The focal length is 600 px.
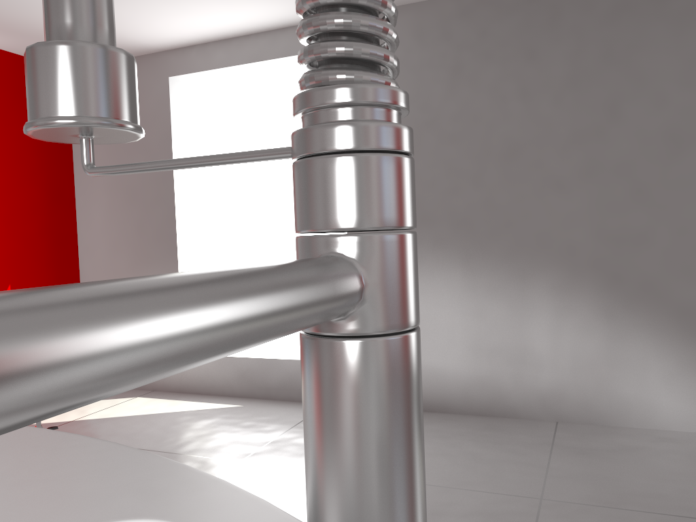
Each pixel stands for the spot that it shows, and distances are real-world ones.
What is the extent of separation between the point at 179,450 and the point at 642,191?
2951 millimetres

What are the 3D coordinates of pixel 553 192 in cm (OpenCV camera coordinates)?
(120, -40, 353)

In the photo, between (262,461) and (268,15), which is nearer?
(262,461)

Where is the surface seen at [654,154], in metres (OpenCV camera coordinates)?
(1.69, -0.59, 3.32)

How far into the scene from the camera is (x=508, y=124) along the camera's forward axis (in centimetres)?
361

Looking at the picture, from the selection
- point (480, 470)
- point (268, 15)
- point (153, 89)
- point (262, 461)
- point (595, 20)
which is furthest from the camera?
point (153, 89)

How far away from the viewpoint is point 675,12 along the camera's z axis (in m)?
3.24

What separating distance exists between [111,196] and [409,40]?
2635 mm

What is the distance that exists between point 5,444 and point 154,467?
26cm

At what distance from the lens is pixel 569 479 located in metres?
2.75

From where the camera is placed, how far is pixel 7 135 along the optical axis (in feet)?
14.4

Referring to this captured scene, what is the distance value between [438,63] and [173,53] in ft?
6.69

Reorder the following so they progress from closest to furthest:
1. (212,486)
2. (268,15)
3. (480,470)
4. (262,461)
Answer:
1. (212,486)
2. (480,470)
3. (262,461)
4. (268,15)

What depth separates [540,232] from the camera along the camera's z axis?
3.57m

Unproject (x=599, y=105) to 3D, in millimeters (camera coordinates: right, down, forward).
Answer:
(1421, -879, 3410)

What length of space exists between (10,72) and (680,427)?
501cm

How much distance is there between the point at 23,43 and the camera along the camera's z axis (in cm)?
424

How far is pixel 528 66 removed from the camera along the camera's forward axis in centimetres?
354

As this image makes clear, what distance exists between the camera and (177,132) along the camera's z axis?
461 centimetres

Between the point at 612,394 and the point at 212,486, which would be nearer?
the point at 212,486

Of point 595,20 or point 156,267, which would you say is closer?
point 595,20

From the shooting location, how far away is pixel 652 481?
8.85ft

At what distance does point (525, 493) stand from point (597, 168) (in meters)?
1.85
